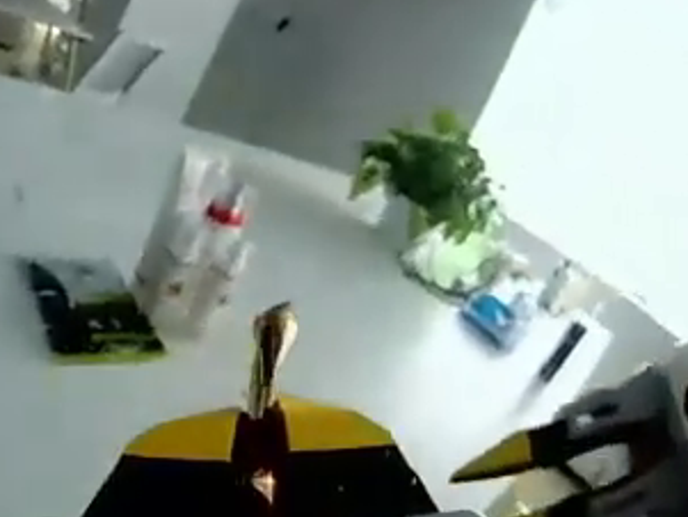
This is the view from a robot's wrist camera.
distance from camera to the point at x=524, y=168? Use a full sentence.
The z-distance from the camera to the point at x=524, y=168 is 8.2 feet.
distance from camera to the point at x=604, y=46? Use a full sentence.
The z-distance from the camera to the point at x=604, y=46 is 7.2 feet.
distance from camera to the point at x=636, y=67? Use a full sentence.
The z-distance from the camera to the point at x=636, y=67 is 6.9 feet.
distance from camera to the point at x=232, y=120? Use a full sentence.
The z-distance from the camera to the point at x=232, y=120 is 11.8 feet.
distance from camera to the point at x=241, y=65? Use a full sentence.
The z-distance from the camera to the point at x=241, y=65 is 11.7 feet.
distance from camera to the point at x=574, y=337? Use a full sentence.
The z-distance from the camera to the point at x=574, y=337 is 2.9 feet.
